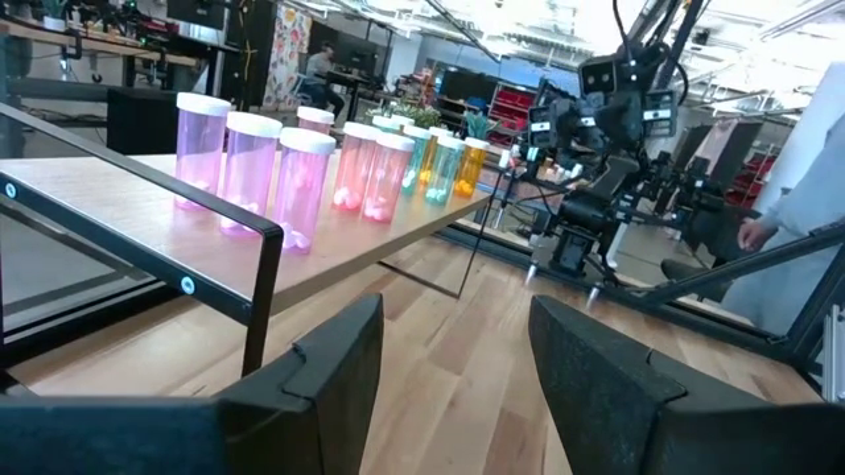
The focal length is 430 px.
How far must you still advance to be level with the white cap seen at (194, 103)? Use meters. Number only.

0.143

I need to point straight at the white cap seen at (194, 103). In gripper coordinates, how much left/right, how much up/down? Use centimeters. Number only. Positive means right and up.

-13.5, 4.7

